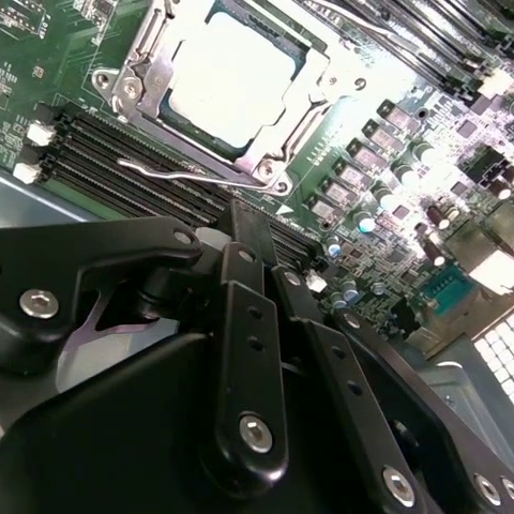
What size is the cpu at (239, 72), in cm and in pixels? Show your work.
Actual size ≈ 4.4 cm
Endpoints: (199, 127), (264, 38)
Size in the image = √((264 - 199)² + (127 - 38)²) = 110 px
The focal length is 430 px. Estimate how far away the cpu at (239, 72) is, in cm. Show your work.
Distance from the camera = focal length × actual size / size in the image = 430 × 4.4 / 110 = 17.2 cm
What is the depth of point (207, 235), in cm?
13.5
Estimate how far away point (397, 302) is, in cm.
24.4
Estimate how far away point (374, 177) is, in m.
0.20
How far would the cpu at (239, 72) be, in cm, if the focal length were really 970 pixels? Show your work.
Distance from the camera = focal length × actual size / size in the image = 970 × 4.4 / 110 = 38.8 cm
